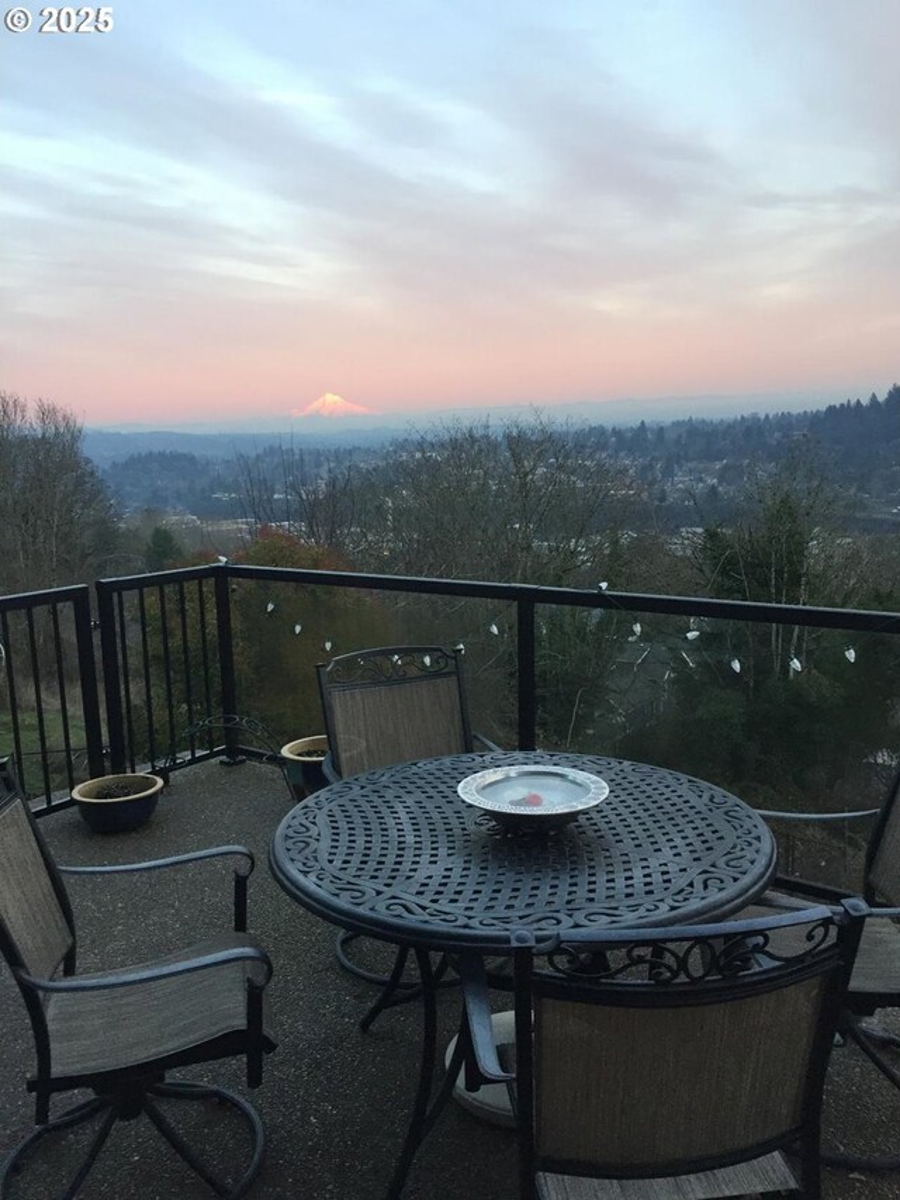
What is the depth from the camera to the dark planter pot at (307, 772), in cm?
385.2
